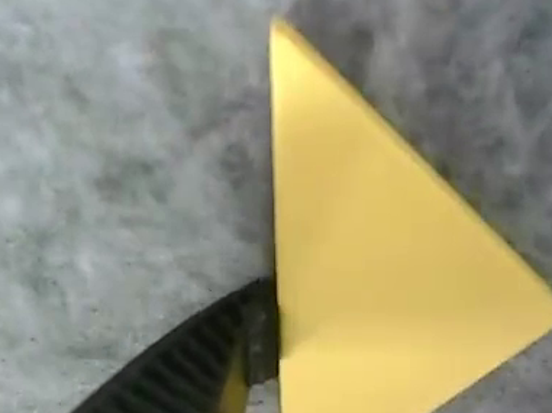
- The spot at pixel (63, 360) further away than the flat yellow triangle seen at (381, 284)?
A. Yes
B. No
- A.
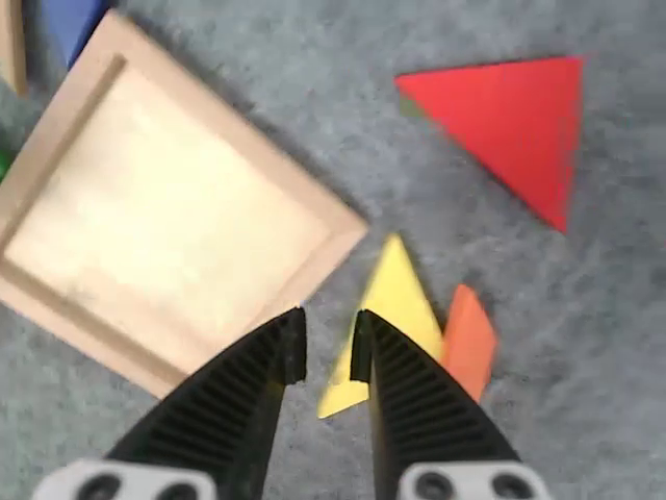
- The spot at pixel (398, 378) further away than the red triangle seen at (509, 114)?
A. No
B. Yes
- A.
